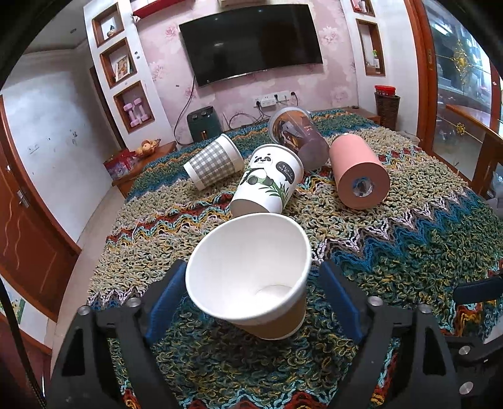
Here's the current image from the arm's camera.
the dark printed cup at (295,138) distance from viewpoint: 26.9 cm.
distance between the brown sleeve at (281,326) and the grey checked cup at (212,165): 24.7 cm.
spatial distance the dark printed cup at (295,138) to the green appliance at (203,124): 116.2 cm.
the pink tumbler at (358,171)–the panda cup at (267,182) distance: 9.8 cm.
